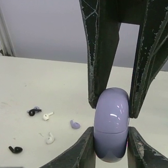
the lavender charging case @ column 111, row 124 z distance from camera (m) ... 0.115
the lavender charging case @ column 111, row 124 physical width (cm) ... 2.1
